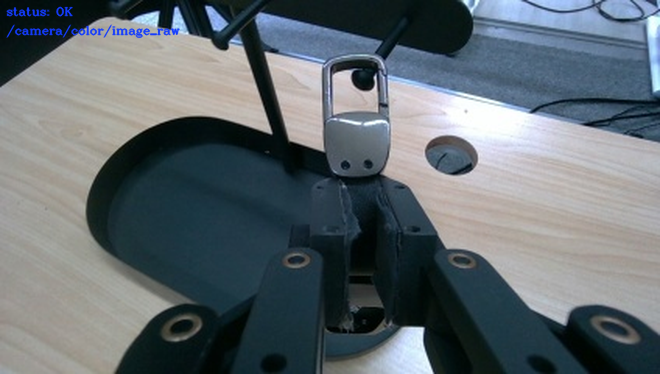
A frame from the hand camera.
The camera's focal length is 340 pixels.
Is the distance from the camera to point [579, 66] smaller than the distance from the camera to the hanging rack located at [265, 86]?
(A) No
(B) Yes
(A)
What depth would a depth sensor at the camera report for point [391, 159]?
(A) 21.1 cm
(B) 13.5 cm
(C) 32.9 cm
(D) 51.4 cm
(C)
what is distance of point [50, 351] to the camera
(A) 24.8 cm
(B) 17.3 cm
(A)
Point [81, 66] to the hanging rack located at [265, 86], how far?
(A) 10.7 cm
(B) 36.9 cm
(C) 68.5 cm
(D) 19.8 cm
(B)
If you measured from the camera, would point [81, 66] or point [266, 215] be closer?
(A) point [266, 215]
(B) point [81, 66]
(A)
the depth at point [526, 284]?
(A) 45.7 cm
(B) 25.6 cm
(B)
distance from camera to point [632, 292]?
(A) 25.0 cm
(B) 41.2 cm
(A)
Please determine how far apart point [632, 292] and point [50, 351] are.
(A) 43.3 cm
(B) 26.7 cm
(A)
